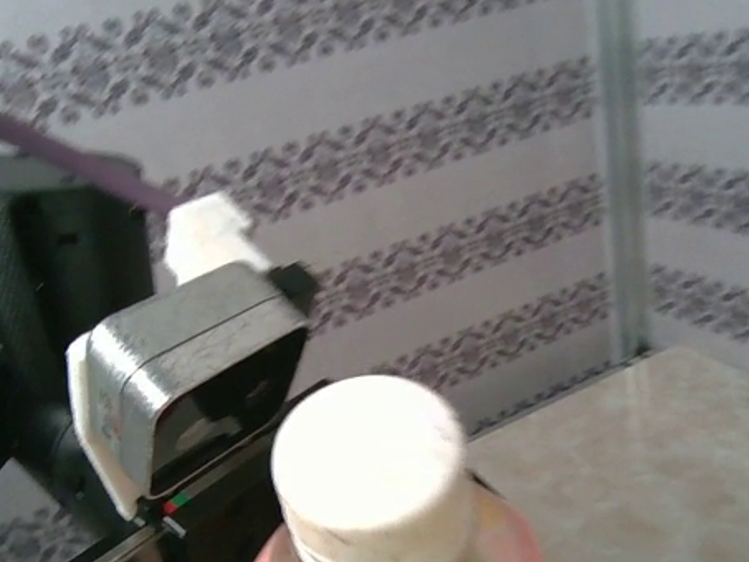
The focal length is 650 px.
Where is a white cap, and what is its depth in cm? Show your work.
Position in the image: (377, 496)
Edges: (283, 508), (462, 476)
Apparent size = √((462 - 283)² + (508 - 476)²) = 182 px
Real size ≈ 2.6 cm
Depth = focal length × real size / apparent size = 650 × 2.6 / 182 = 9.3 cm
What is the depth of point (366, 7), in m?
0.616
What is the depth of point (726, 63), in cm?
63.5
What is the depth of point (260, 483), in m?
0.179
